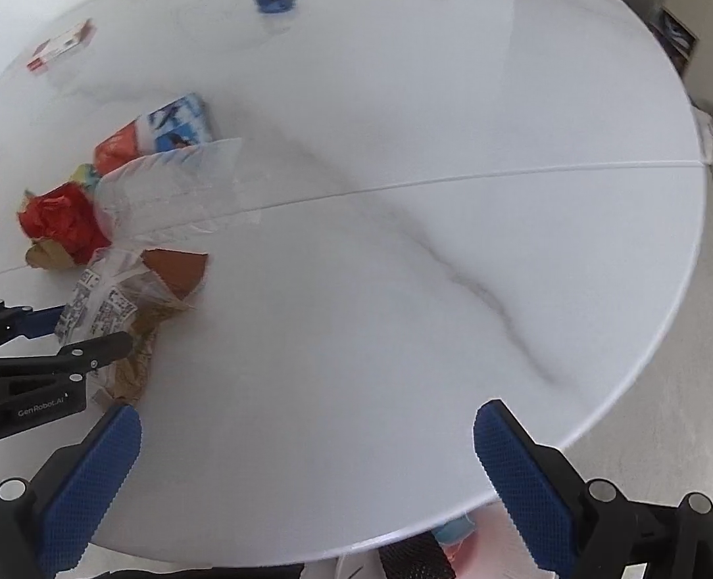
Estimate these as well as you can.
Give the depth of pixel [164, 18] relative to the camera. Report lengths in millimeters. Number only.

476

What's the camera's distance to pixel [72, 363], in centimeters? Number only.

18

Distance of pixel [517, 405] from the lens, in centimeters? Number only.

22

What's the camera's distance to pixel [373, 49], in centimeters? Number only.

37

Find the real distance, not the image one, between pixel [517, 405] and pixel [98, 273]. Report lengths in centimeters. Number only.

28

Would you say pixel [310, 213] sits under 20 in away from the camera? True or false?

true

